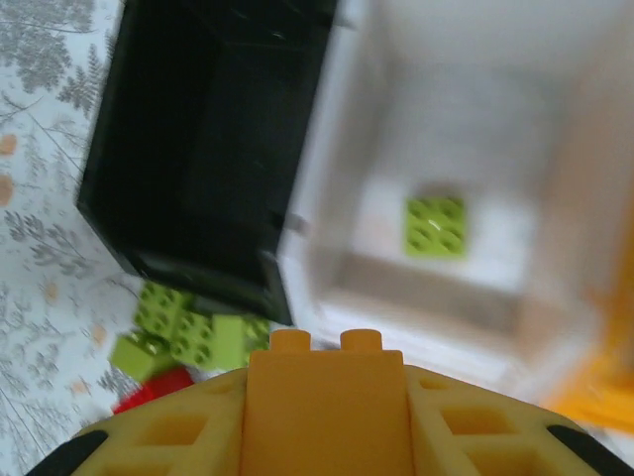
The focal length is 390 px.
the single green lego seen at [436, 226] width across	0.031 m
depth reading for the single green lego seen at [436, 226]	0.201 m
true distance the orange-yellow lego seen at [326, 388] to the single green lego seen at [436, 226]	0.142 m
